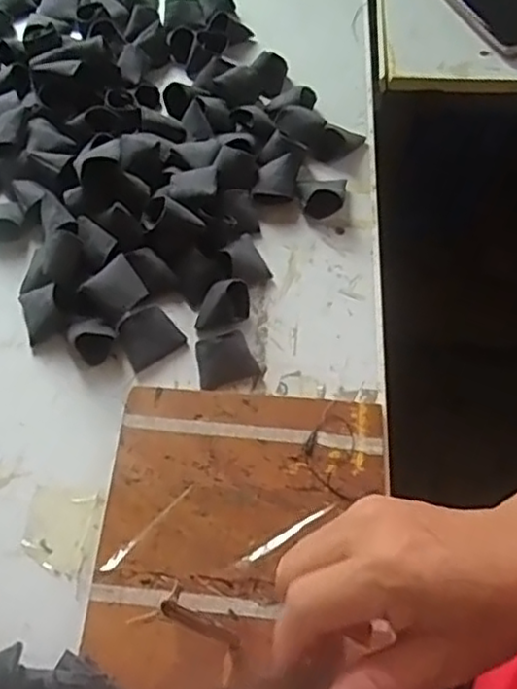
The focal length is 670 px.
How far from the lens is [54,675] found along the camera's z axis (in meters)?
0.39

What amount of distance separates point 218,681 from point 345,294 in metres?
0.27

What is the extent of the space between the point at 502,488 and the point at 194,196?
0.90 m

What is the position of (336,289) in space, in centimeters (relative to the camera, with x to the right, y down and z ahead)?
(6.0, -4.4, 52.0)

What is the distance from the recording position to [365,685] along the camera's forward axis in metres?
0.26

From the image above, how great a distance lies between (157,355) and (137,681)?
20.9 centimetres

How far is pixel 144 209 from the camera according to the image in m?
0.52

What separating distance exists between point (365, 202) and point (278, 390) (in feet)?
0.60

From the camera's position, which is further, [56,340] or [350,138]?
[350,138]

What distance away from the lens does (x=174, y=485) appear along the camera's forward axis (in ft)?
1.46

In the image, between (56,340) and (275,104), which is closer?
(56,340)

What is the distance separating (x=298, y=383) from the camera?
1.601ft

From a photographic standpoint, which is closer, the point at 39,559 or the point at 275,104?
the point at 39,559

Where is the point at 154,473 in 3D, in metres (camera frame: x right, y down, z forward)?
(-0.070, 0.084, 0.448)

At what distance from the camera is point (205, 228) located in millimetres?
506

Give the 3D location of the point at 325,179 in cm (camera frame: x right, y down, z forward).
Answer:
(5.6, -14.2, 56.2)

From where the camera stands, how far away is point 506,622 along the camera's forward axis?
0.27m

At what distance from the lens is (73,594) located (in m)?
0.43

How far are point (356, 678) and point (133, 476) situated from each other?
224mm

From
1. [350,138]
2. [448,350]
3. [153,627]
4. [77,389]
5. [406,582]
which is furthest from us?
[448,350]

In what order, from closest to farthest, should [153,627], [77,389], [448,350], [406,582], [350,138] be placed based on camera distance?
[406,582] → [153,627] → [77,389] → [350,138] → [448,350]

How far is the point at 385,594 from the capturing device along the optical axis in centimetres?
25.3

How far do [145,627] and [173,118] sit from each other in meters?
0.40
